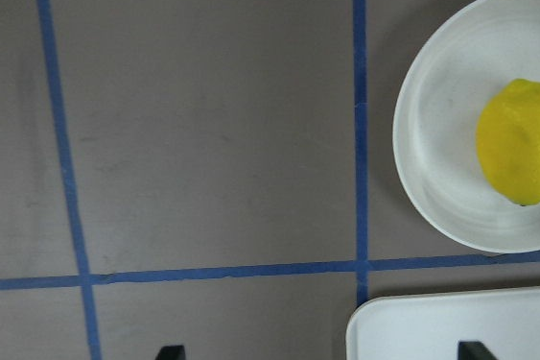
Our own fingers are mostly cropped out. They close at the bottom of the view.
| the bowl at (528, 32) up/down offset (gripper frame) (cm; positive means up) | 16 |
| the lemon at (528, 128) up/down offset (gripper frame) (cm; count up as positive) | 9 |
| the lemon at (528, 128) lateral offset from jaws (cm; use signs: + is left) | -15 |
